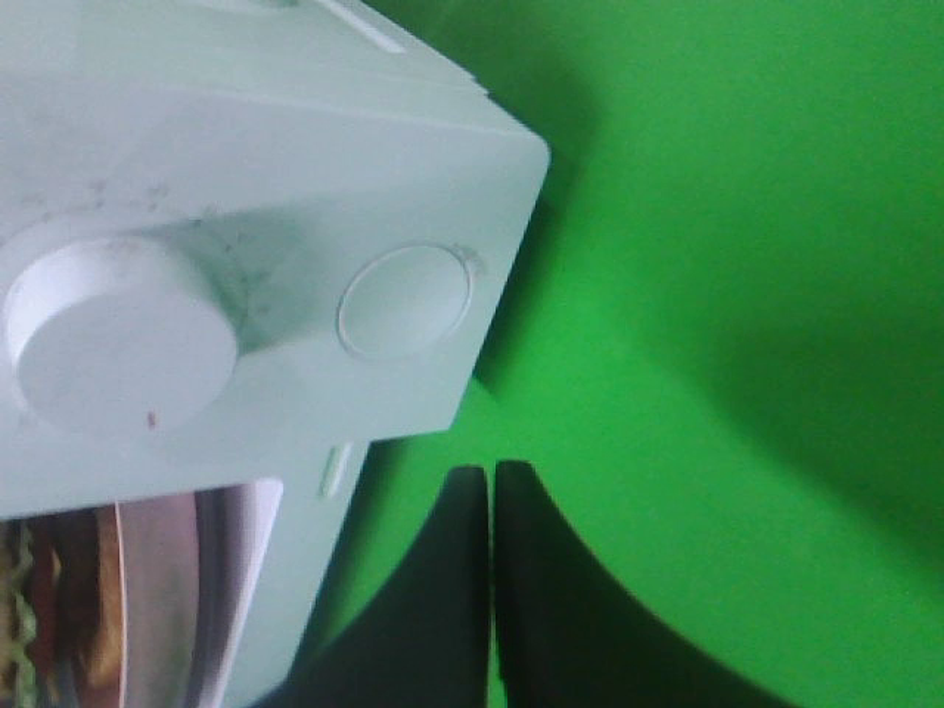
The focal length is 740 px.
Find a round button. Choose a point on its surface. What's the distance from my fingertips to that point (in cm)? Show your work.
Where the fingertips would meet: at (474, 518), depth ≈ 12.0 cm
Round button: at (406, 300), depth ≈ 16.9 cm
Forward = object depth - fingertip depth = 16.9 - 12.0 = 4.9 cm
Right of the fingertips ≈ -1.5 cm
Down from the fingertips ≈ -3.7 cm
Total distance = √(forward² + right² + down²) = √(4.9² + (-1.5)² + (-3.7)²) = 6.3 cm
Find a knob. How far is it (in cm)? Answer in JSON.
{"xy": [120, 347], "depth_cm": 12.5}
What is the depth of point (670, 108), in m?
0.157
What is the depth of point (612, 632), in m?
0.073
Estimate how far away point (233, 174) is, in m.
0.133
